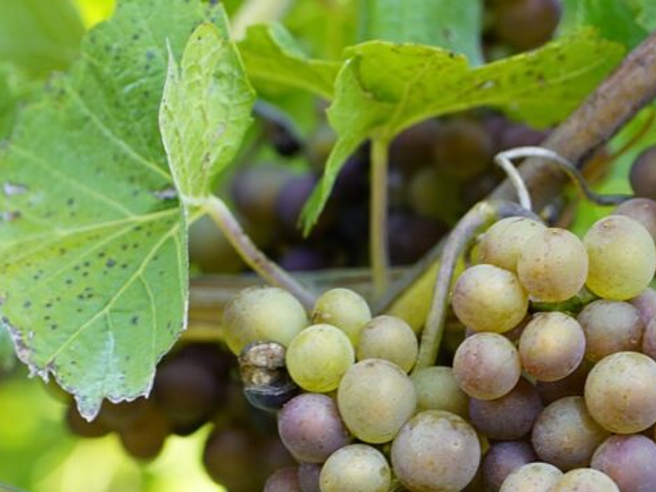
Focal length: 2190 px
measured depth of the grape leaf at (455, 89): 478 mm.
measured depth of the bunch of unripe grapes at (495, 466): 405 mm.
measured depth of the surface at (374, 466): 399 mm.
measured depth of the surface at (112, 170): 464 mm.
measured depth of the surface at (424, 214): 548 mm.
